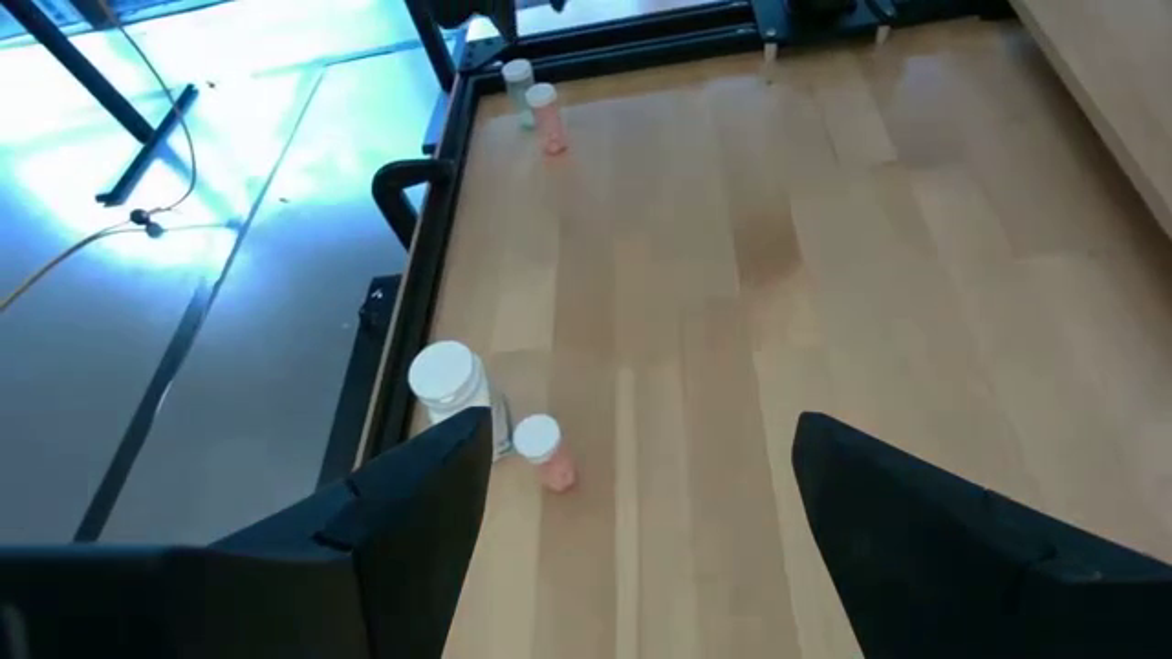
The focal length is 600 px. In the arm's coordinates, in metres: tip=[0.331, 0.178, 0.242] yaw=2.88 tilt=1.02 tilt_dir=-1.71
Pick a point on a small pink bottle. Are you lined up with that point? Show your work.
Small pink bottle: pixel (539, 445)
Going straight down, the gripper lands: below the picture
Error right in the picture ≈ -0.079 m
Error up in the picture ≈ 0.100 m
Picture right, in the arm's axes = (cos(yaw), sin(yaw)) = (cos(2.88), sin(2.88)) = (-0.966, 0.259)
Picture up, in the arm's axes = (-sin(yaw), cos(yaw)) = (-0.259, -0.966)
Move = error right × picture right + error up × picture up = -0.079 × (-0.966, 0.259) + 0.100 × (-0.259, -0.966) = (0.050, -0.117) m
Target = tip + move = (0.331, 0.178) + (0.050, -0.117) = (0.381, 0.061) m
Length of the move = √(0.050² + (-0.117)²) = 0.127 m
Lined up (within 0.02 m)? 0.127 ≥ 0.02, so no
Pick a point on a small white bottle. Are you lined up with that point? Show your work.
Small white bottle: pixel (449, 383)
Going straight down, the gripper lands: below the picture
Error right in the picture ≈ -0.126 m
Error up in the picture ≈ 0.132 m
Picture right, in the arm's axes = (cos(yaw), sin(yaw)) = (cos(2.88), sin(2.88)) = (-0.966, 0.259)
Picture up, in the arm's axes = (-sin(yaw), cos(yaw)) = (-0.259, -0.966)
Move = error right × picture right + error up × picture up = -0.126 × (-0.966, 0.259) + 0.132 × (-0.259, -0.966) = (0.088, -0.160) m
Target = tip + move = (0.331, 0.178) + (0.088, -0.160) = (0.419, 0.018) m
Length of the move = √(0.088² + (-0.160)²) = 0.183 m
Lined up (within 0.02 m)? 0.183 ≥ 0.02, so no
